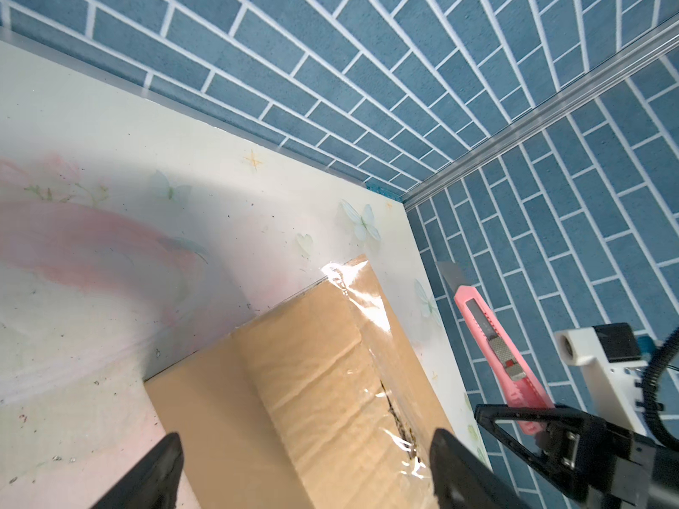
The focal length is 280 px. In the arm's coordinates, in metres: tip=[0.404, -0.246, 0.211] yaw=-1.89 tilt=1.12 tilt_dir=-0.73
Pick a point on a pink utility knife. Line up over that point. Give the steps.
Pink utility knife: pixel (523, 391)
Where the gripper would land: (136, 448)
Error right in the picture ≈ 0.288 m
Error up in the picture ≈ 0.043 m
Picture right, in the arm's axes = (cos(yaw), sin(yaw)) = (cos(-1.89), sin(-1.89)) = (-0.314, -0.949)
Picture up, in the arm's axes = (-sin(yaw), cos(yaw)) = (0.949, -0.314)
Move = error right × picture right + error up × picture up = 0.288 × (-0.314, -0.949) + 0.043 × (0.949, -0.314) = (-0.050, -0.287) m
Goal = tip + move = (0.404, -0.246) + (-0.050, -0.287) = (0.354, -0.533) m
Length of the move = √((-0.050)² + (-0.287)²) = 0.291 m
Already lined up (within 0.02 m)? 0.291 ≥ 0.02, so no
